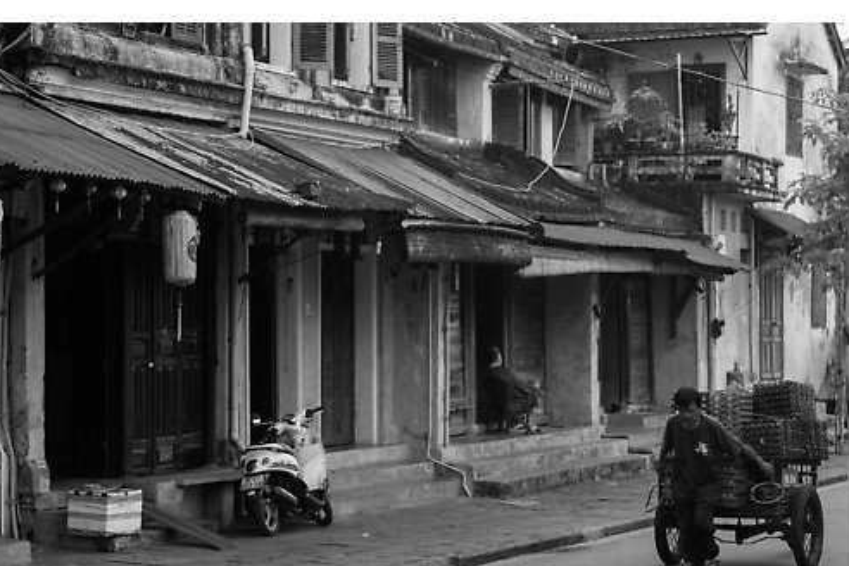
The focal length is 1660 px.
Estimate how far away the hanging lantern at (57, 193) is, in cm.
1253.1
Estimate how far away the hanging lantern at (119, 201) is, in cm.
1319.5
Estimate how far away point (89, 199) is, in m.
13.10
